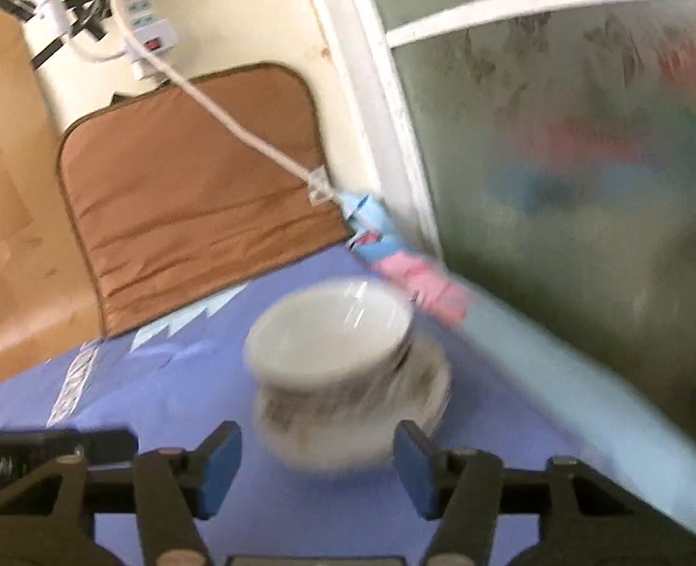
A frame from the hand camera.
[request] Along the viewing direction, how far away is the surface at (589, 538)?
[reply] About 5.5 centimetres.
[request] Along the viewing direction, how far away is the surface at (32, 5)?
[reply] About 45.3 centimetres.
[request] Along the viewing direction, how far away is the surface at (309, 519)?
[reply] About 22.4 centimetres.
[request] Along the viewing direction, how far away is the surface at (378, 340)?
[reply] About 23.0 centimetres.
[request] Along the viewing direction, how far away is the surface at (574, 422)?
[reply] About 22.6 centimetres.
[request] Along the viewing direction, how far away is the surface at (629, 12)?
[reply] About 24.1 centimetres.
